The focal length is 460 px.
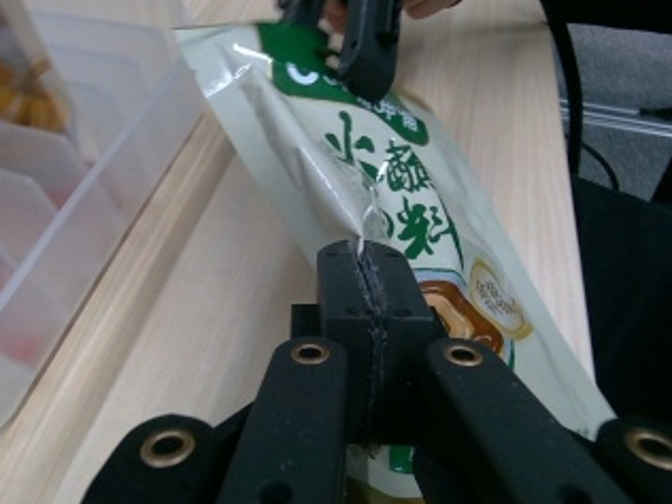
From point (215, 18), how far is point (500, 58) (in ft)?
0.668

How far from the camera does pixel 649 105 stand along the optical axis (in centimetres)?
132.8

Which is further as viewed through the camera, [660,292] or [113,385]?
[660,292]

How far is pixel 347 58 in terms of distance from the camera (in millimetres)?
166

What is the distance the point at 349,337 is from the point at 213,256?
151 mm

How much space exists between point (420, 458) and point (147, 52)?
0.739 ft

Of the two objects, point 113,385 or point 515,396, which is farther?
point 113,385

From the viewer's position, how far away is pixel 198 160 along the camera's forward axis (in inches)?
9.92

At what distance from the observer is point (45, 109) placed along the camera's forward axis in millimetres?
176

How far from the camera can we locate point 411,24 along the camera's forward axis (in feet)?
1.093

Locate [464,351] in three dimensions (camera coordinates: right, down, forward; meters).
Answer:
(0.020, 0.016, 0.073)

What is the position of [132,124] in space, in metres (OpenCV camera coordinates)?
(-0.088, -0.055, 0.195)

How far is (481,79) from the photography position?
0.298 meters

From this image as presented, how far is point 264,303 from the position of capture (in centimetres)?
20.3

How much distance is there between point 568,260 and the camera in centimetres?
22.0

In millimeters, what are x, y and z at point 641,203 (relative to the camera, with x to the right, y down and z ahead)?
(215, -35, 332)

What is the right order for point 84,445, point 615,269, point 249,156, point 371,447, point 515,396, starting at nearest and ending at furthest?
point 515,396 → point 371,447 → point 249,156 → point 84,445 → point 615,269

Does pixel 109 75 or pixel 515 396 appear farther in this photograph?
pixel 109 75

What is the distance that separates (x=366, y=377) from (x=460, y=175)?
0.520ft

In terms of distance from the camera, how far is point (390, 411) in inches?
3.13

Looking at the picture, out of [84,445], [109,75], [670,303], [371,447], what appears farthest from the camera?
[670,303]

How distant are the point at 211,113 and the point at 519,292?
0.650 ft

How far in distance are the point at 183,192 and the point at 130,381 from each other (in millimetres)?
101
